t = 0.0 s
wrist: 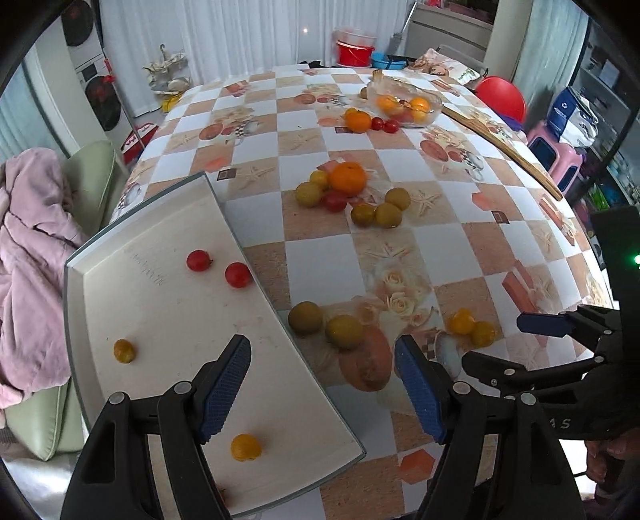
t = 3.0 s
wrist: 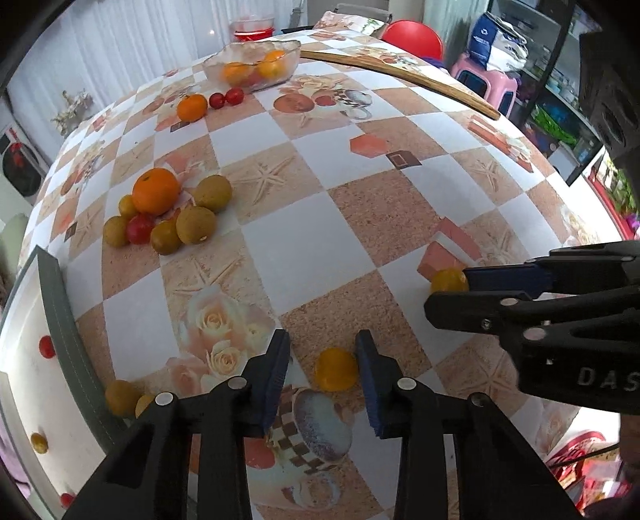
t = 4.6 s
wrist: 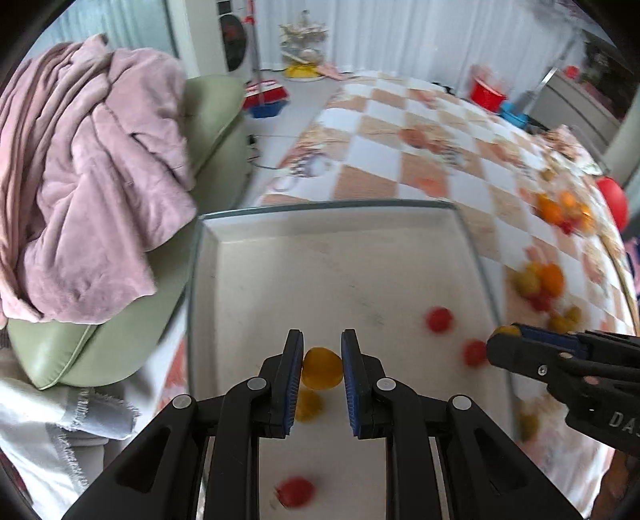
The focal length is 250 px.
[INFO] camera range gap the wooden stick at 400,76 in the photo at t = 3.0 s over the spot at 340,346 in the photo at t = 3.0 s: 12 centimetres
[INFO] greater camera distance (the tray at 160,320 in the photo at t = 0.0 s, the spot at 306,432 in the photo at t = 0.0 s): the tray at 160,320 in the photo at t = 0.0 s
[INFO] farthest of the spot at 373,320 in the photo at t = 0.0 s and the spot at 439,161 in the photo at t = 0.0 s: the spot at 439,161 in the photo at t = 0.0 s
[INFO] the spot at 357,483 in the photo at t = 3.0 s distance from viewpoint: 9 centimetres
